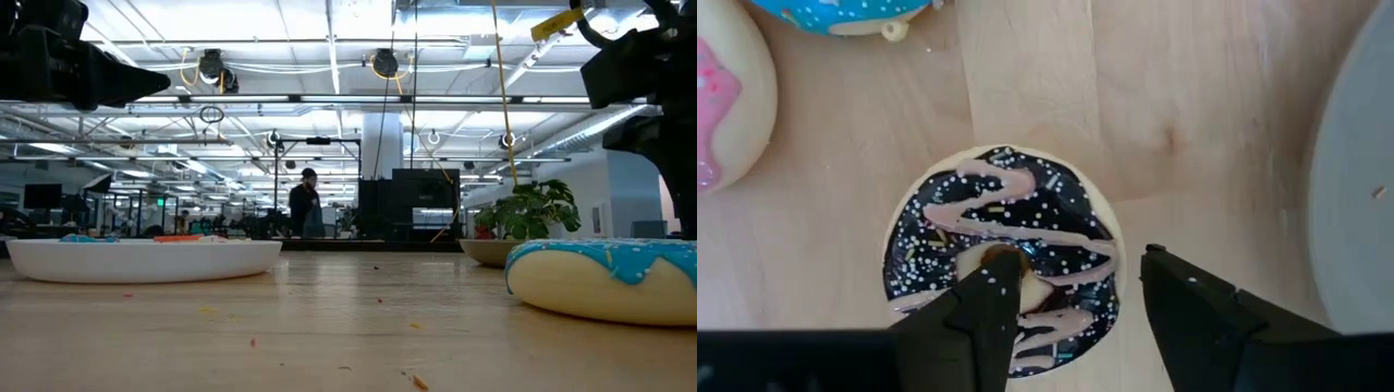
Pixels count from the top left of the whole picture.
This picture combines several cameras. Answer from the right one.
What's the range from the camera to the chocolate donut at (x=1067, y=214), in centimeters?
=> 11.0 centimeters
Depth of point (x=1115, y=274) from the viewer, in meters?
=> 0.116 meters
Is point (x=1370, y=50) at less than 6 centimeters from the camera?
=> no
